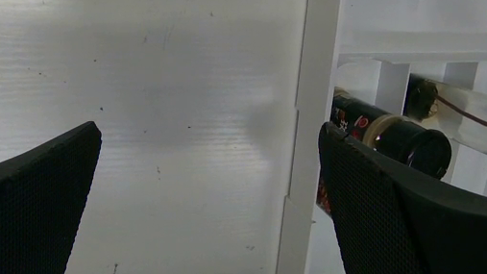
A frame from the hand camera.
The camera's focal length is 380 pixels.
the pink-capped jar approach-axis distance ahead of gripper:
not visible
